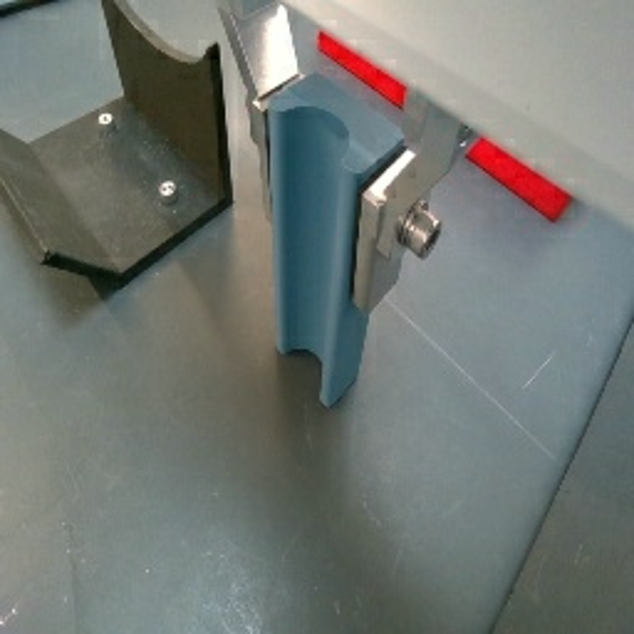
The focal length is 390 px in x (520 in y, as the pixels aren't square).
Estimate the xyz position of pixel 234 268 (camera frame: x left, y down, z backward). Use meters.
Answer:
(0.043, -0.021, -0.221)

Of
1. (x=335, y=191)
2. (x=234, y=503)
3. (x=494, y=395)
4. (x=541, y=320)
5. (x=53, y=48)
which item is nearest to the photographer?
(x=335, y=191)

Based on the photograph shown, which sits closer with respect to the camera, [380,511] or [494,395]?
[380,511]

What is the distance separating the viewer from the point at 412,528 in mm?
159

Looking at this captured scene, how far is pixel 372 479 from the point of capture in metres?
0.168

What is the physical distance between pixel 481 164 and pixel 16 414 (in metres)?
0.300

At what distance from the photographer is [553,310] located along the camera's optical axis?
0.219 meters

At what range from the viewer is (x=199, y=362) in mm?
190

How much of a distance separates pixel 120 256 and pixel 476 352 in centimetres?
19.6

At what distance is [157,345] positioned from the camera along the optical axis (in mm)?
194

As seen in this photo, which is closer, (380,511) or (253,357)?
(380,511)

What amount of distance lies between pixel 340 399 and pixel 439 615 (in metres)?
0.076

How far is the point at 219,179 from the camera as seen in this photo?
0.766 ft

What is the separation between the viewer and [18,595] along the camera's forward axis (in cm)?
14.0

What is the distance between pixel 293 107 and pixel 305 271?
52 mm

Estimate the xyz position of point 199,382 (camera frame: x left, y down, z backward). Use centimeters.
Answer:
(5.3, 2.4, -18.5)

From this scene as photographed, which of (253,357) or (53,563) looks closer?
(53,563)

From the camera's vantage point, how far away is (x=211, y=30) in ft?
1.166

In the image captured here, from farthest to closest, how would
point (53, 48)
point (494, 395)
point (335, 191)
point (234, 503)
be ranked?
1. point (53, 48)
2. point (494, 395)
3. point (234, 503)
4. point (335, 191)

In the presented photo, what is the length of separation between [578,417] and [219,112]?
217 mm

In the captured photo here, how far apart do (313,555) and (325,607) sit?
0.048ft

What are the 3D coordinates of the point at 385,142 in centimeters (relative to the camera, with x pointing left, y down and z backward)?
(-2.3, -3.9, -11.5)

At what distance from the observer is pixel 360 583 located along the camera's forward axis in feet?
0.488
